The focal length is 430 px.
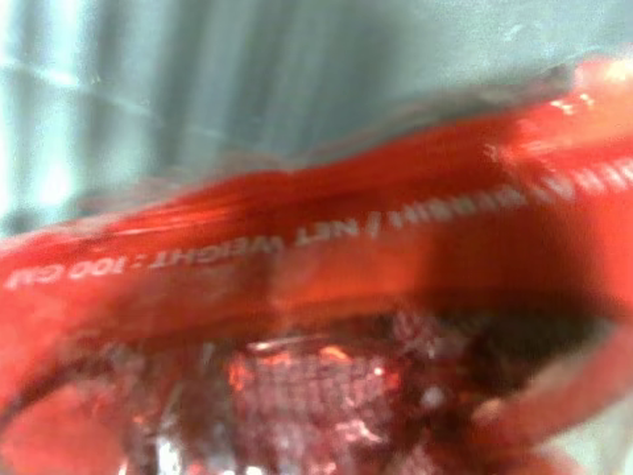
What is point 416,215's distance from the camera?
7.9 cm

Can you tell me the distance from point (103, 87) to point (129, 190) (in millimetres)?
20

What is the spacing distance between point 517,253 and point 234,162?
0.057 metres

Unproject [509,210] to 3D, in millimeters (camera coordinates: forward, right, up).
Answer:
(77, 35, 5)

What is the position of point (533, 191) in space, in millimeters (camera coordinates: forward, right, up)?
(76, 39, 8)

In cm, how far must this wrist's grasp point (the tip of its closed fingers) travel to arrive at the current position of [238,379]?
2.8

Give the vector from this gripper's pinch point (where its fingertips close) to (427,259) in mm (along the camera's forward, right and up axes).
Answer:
(-17, 18, 30)

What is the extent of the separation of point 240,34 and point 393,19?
0.088 ft

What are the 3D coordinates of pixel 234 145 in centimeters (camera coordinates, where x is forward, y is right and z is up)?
(8.3, -1.6, 1.8)

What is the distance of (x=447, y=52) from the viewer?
0.076m

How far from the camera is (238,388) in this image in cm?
7.3

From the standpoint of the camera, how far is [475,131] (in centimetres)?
8.1

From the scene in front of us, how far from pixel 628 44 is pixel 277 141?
0.065m

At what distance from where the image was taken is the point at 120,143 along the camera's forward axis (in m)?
0.084

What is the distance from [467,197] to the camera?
78 millimetres

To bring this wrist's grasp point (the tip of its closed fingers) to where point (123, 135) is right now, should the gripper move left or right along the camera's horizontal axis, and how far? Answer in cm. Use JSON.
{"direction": "left", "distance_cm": 3.9}

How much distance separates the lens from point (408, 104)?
8.0 cm

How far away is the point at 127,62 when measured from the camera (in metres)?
0.077

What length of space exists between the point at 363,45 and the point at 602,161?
4.8 centimetres

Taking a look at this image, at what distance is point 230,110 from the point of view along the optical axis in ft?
0.264
